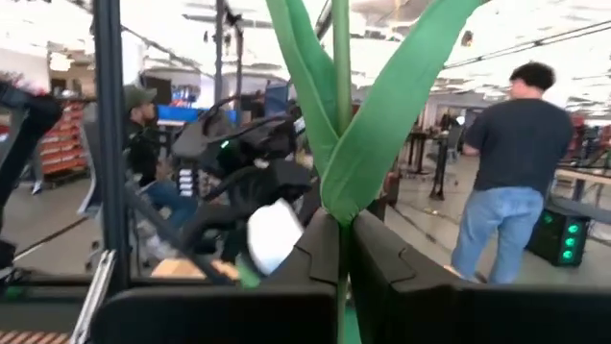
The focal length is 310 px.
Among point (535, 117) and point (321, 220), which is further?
point (535, 117)

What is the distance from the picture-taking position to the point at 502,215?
169.8 centimetres

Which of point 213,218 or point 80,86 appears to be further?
point 80,86

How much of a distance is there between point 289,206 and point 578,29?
4.45 m

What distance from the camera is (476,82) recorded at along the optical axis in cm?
416.0

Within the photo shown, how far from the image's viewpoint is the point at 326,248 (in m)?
0.07

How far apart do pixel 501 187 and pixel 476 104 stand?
10.217 ft

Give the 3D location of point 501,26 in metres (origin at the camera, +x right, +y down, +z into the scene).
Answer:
(2.306, -1.715, 3.627)

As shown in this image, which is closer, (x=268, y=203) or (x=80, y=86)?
(x=268, y=203)

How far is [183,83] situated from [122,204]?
12.671ft

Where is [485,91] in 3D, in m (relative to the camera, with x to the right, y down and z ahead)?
(2.469, -1.098, 4.223)

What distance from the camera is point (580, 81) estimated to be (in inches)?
130.78

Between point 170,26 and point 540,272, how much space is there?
4.75m

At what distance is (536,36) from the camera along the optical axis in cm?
345.3

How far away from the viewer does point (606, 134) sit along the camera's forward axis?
3.22 meters

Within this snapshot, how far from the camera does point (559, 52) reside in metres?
3.36

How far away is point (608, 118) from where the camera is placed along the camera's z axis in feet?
11.11

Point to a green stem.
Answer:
(341,86)
